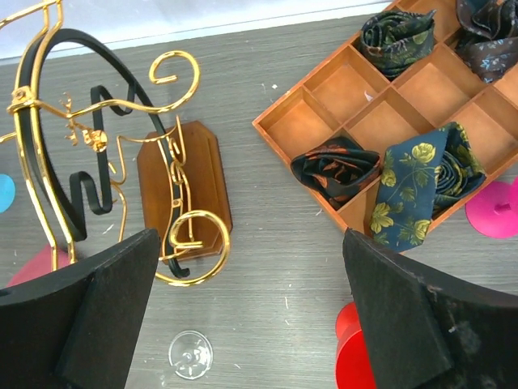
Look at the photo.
Should the TCP slide left or right to align with the red cup at (x=353, y=372)?
Answer: right
left or right for the compartmented wooden tray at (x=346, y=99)
Answer: right
